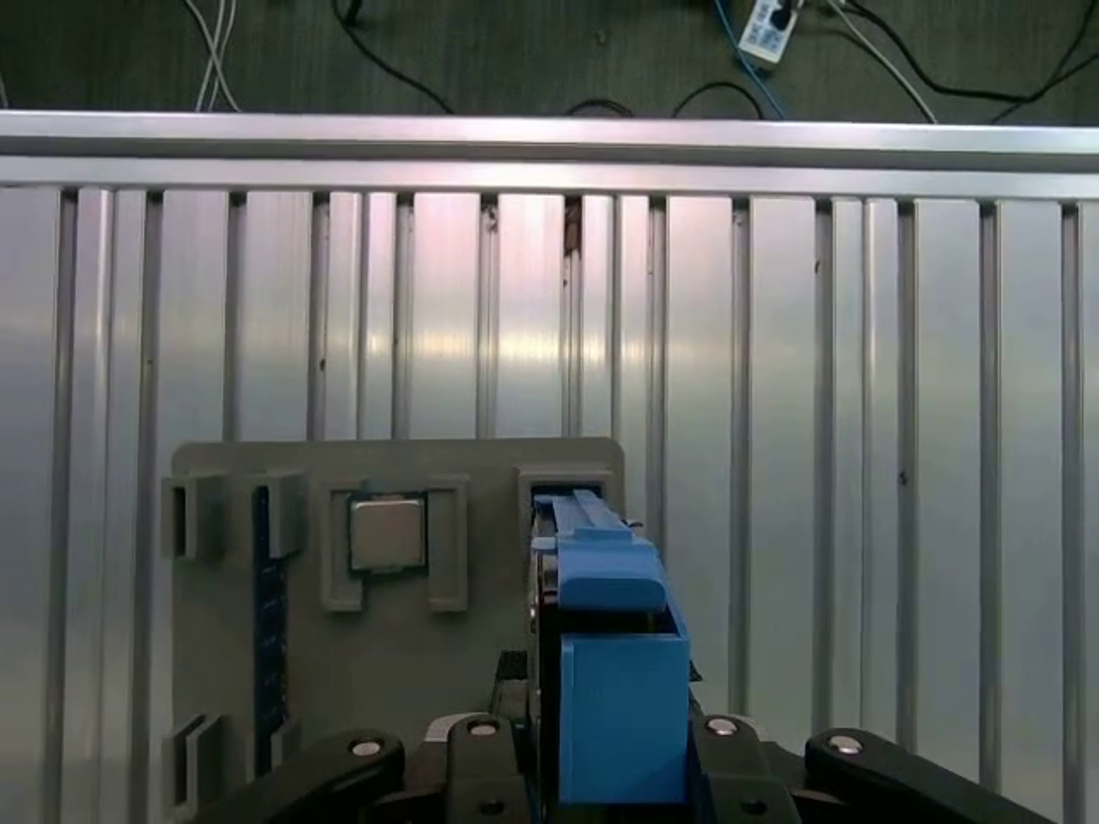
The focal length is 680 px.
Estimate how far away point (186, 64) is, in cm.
118.1
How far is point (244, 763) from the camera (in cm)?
29.9
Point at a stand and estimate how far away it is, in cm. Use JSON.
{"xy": [224, 472], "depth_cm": 31.0}
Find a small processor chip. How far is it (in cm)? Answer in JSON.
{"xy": [388, 534], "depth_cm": 30.2}
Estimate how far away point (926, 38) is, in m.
1.20
